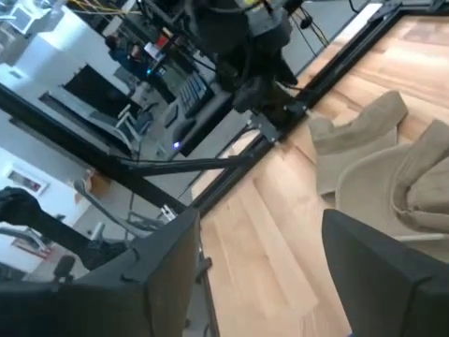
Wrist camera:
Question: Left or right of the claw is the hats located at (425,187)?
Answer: right

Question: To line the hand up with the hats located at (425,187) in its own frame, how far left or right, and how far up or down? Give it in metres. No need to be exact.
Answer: 0.24 to the right; 0.10 down

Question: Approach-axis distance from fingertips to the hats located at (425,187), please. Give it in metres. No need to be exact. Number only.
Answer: 0.27

